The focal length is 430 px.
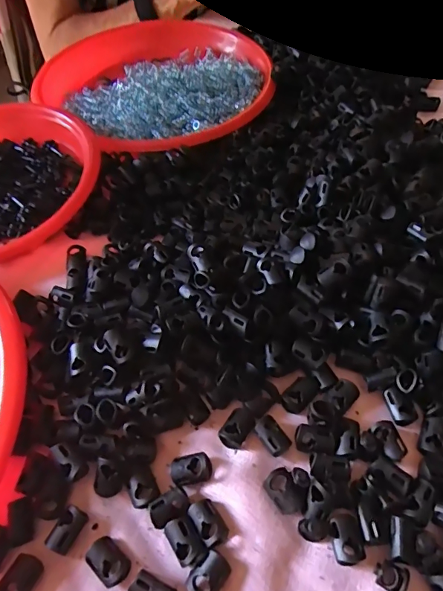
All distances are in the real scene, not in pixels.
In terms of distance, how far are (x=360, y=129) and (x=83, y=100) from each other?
0.254 m

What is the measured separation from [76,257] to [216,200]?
113 millimetres

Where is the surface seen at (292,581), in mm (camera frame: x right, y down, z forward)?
(33, 131, 198)

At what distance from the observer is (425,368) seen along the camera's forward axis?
0.242m

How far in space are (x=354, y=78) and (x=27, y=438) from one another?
0.380 m

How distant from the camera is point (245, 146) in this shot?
1.182 ft

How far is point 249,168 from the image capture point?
1.128ft

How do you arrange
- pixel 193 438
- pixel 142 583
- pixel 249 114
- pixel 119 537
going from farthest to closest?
pixel 249 114
pixel 193 438
pixel 119 537
pixel 142 583

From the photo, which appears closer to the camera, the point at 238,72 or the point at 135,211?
the point at 135,211

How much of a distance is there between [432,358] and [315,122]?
0.770 feet

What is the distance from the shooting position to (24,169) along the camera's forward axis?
34.6cm

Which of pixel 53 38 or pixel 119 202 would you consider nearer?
pixel 119 202

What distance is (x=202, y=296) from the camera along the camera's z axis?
0.264 m

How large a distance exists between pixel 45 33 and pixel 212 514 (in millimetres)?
636

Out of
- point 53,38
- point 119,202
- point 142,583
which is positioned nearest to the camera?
point 142,583

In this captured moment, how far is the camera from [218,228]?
317mm

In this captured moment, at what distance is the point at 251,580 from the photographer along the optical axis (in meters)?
0.196

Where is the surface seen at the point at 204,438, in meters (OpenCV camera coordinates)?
(-0.010, 0.078, 0.236)

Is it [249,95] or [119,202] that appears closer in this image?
[119,202]

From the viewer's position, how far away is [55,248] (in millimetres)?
324

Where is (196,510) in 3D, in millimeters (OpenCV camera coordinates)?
(-12, 104, 209)

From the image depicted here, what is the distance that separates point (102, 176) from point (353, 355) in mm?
229

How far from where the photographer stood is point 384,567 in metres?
0.195
